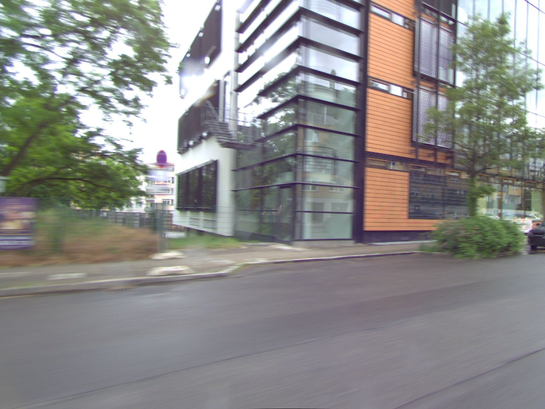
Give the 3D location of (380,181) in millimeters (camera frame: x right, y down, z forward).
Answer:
(4886, -995, 14784)

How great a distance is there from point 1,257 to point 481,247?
14027 millimetres

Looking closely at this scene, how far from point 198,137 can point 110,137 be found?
5.81 meters

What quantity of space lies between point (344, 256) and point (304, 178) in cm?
401

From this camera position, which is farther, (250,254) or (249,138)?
(249,138)

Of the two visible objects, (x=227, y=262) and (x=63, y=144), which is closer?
(x=227, y=262)

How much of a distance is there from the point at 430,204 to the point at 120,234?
1373cm

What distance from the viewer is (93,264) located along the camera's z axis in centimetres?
875

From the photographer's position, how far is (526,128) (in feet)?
37.1

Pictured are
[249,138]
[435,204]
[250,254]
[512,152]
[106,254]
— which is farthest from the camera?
[249,138]

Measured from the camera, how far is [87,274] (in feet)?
25.0

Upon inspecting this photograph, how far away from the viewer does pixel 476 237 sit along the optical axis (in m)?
11.0

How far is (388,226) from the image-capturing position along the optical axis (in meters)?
15.0

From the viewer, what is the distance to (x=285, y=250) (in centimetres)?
1178

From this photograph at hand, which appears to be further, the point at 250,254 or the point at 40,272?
the point at 250,254

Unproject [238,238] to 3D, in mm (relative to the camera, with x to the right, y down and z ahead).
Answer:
(-1383, 1349, 13818)

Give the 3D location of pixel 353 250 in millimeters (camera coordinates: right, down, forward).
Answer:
(2924, 1582, 11910)

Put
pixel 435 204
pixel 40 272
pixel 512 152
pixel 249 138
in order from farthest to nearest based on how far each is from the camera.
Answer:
pixel 249 138 > pixel 435 204 > pixel 512 152 > pixel 40 272

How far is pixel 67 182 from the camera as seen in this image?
20021 millimetres

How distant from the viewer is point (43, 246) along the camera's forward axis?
28.9 feet

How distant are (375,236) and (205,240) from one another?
7439mm

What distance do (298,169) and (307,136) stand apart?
1.49m

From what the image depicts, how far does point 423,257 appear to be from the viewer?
11.0 m
